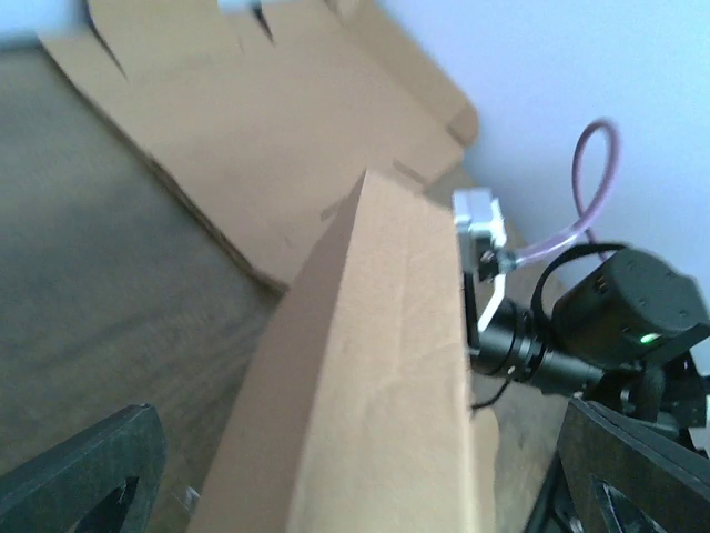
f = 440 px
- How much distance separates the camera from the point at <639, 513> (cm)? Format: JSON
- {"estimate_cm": 7.8}
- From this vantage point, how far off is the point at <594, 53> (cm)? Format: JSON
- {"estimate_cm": 61.7}
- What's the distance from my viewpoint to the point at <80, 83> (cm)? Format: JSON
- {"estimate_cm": 43.4}
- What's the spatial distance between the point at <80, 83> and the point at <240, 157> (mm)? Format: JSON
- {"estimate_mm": 169}
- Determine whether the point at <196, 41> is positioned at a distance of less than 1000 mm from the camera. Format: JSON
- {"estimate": true}
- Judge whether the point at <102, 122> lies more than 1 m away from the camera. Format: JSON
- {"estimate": false}
